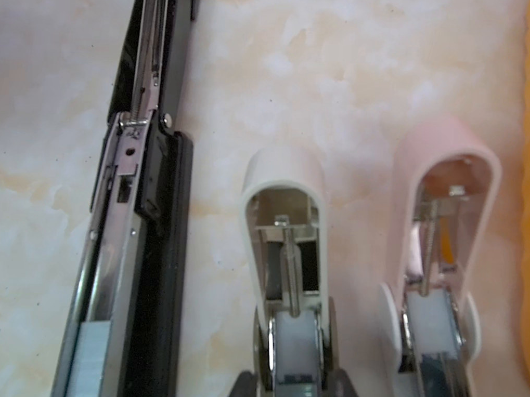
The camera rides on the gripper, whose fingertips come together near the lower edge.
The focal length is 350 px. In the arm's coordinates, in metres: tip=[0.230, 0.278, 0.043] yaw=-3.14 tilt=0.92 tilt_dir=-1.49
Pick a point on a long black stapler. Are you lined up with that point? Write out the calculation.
Long black stapler: pixel (144, 180)
Going straight down, the gripper lands at: (290, 387)
Error right in the picture ≈ -0.055 m
Error up in the picture ≈ 0.066 m
Picture right, in the arm's axes = (cos(yaw), sin(yaw)) = (cos(-3.14), sin(-3.14)) = (-1.000, -0.002)
Picture up, in the arm's axes = (-sin(yaw), cos(yaw)) = (0.002, -1.000)
Move = error right × picture right + error up × picture up = -0.055 × (-1.000, -0.002) + 0.066 × (0.002, -1.000) = (0.055, -0.066) m
New position = tip + move = (0.230, 0.278) + (0.055, -0.066) = (0.285, 0.212) m
Distance to move = √(0.055² + (-0.066)²) = 0.086 m
Lined up (within 0.02 m)? 0.086 ≥ 0.02, so no
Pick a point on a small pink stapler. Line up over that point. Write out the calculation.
Small pink stapler: pixel (440, 229)
Going straight down, the gripper lands at: (290, 387)
Error right in the picture ≈ 0.044 m
Error up in the picture ≈ 0.036 m
Picture right, in the arm's axes = (cos(yaw), sin(yaw)) = (cos(-3.14), sin(-3.14)) = (-1.000, -0.002)
Picture up, in the arm's axes = (-sin(yaw), cos(yaw)) = (0.002, -1.000)
Move = error right × picture right + error up × picture up = 0.044 × (-1.000, -0.002) + 0.036 × (0.002, -1.000) = (-0.044, -0.036) m
New position = tip + move = (0.230, 0.278) + (-0.044, -0.036) = (0.186, 0.242) m
Distance to move = √((-0.044)² + (-0.036)²) = 0.057 m
Already lined up (within 0.02 m)? 0.057 ≥ 0.02, so no
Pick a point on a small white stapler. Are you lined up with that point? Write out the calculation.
Small white stapler: pixel (284, 224)
Going straight down, the gripper lands at: (290, 387)
Error right in the picture ≈ 0.003 m
Error up in the picture ≈ 0.034 m
Picture right, in the arm's axes = (cos(yaw), sin(yaw)) = (cos(-3.14), sin(-3.14)) = (-1.000, -0.002)
Picture up, in the arm's axes = (-sin(yaw), cos(yaw)) = (0.002, -1.000)
Move = error right × picture right + error up × picture up = 0.003 × (-1.000, -0.002) + 0.034 × (0.002, -1.000) = (-0.003, -0.034) m
New position = tip + move = (0.230, 0.278) + (-0.003, -0.034) = (0.227, 0.244) m
Distance to move = √((-0.003)² + (-0.034)²) = 0.034 m
Lined up (within 0.02 m)? 0.034 ≥ 0.02, so no
